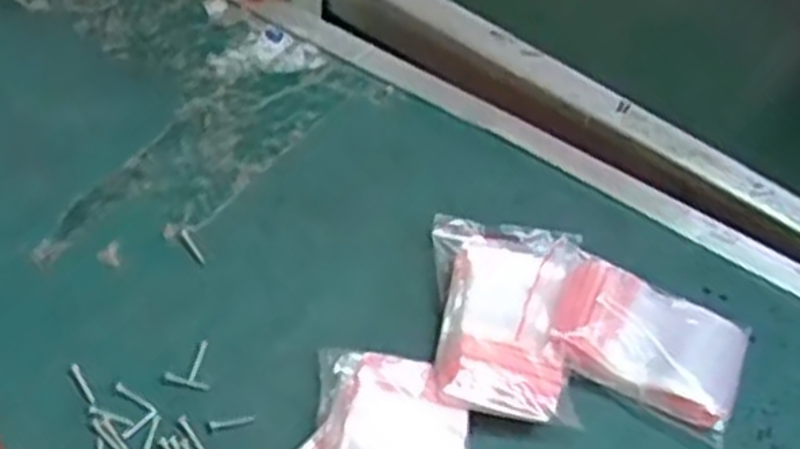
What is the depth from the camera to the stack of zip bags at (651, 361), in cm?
44.9
